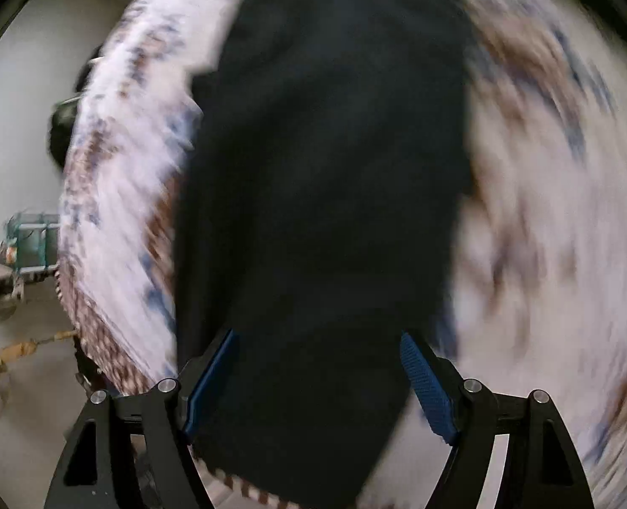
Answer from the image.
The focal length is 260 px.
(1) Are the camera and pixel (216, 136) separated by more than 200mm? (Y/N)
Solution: Y
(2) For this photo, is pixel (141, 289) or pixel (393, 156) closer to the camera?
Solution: pixel (393, 156)
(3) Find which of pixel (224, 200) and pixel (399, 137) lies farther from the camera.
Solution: pixel (224, 200)
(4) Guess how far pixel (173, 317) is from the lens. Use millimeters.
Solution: 314
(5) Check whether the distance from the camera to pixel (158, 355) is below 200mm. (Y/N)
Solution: N
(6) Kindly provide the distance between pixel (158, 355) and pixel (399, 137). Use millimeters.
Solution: 430
